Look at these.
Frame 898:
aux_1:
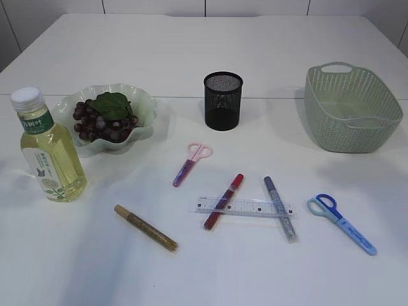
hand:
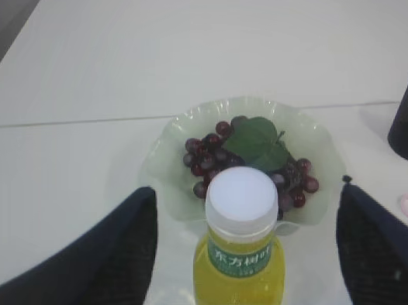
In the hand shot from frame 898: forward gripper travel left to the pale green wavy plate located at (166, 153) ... 31cm.
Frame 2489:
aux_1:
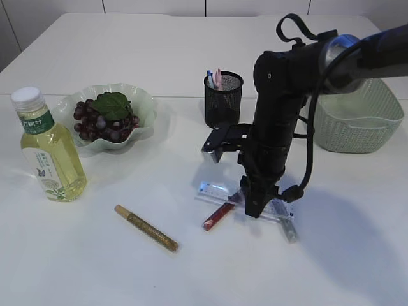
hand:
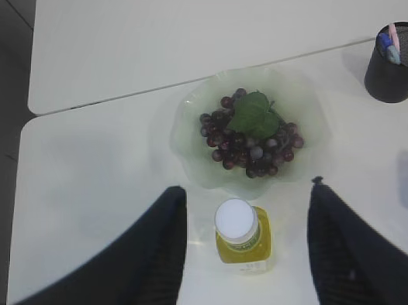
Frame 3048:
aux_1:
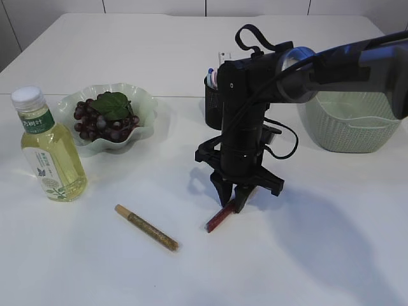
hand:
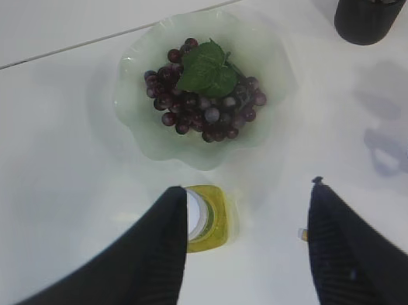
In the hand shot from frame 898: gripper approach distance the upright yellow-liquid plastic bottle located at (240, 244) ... 7cm.
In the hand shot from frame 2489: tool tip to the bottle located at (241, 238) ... 25cm.
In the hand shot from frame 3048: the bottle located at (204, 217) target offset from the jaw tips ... 3cm to the left, 11cm down, 15cm forward.
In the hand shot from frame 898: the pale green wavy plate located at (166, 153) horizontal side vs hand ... Left.
